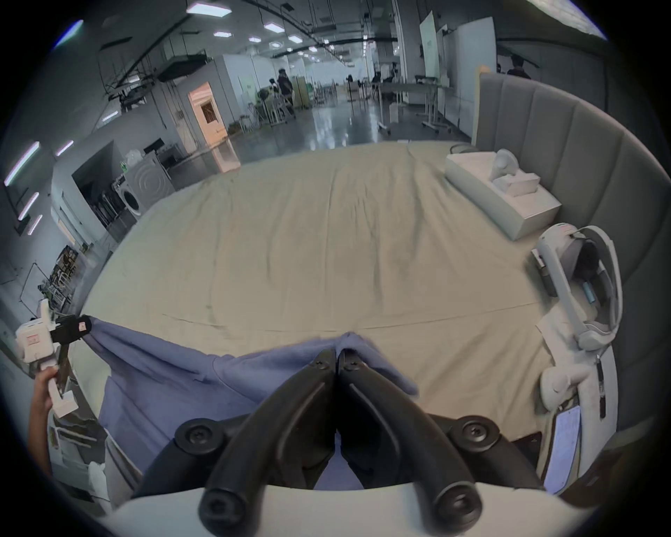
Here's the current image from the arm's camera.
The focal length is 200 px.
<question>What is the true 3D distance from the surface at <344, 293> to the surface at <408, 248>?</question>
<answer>Approximately 5.6 in.</answer>
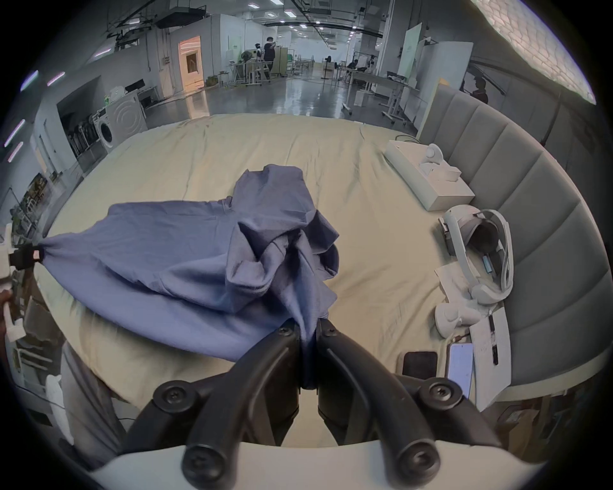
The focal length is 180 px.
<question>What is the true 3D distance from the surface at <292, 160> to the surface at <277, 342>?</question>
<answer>Approximately 20.1 in.</answer>
